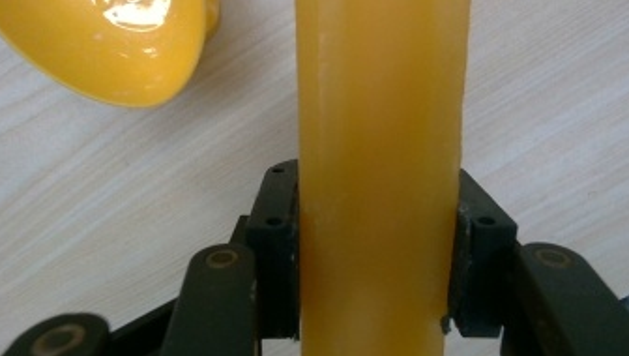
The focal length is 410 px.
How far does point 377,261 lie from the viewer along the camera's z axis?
0.077m

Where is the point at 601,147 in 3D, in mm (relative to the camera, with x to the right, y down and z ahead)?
(151, -16, 205)

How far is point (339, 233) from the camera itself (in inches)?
3.06

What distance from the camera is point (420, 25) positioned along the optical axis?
68mm

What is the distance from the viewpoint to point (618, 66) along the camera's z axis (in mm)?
196

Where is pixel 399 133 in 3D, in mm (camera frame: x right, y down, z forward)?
(15, -8, 72)

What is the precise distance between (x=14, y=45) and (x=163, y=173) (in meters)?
0.083

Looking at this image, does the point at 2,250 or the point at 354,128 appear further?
the point at 2,250

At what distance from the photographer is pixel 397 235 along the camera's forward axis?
76mm

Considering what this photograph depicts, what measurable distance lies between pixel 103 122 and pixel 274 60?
3.36 inches

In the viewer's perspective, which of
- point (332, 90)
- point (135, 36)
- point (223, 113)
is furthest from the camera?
point (223, 113)

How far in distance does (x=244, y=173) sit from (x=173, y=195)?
0.037 meters

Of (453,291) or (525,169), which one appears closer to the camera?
(453,291)

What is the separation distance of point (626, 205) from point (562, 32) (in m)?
0.101

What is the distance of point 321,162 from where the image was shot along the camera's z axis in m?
0.077

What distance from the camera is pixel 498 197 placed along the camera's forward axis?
0.209 m

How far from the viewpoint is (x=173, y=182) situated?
20.0cm

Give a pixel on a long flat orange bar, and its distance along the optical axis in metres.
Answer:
(382,79), 0.069 metres
